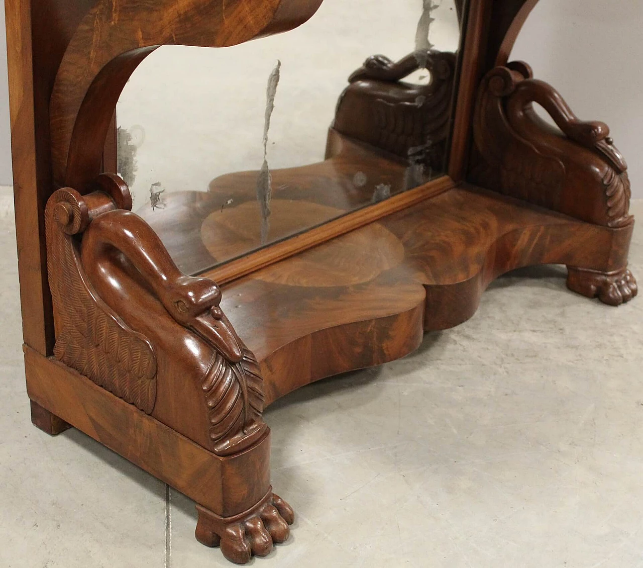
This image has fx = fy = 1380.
[request] How distant is the wooden plinth block at (151, 439) from the carved feather detail at (96, 328)?
A: 0.5 feet
B: 0.3 feet
[reply] A
[request] Can u tell how long the carved feather detail at (96, 328) is
A: 0.9 feet
B: 0.4 feet
[reply] A
[request] Estimate the physical length of the carved swan support at (165, 354) from the picture.
A: 1.7 feet
B: 0.9 feet
C: 3.1 feet
[reply] A
[request] How do the wood molding strip at (326, 231) and the shaped wooden base platform at (335, 336) compare, which is closer to the camera?
A: the shaped wooden base platform
B: the wood molding strip
[reply] A
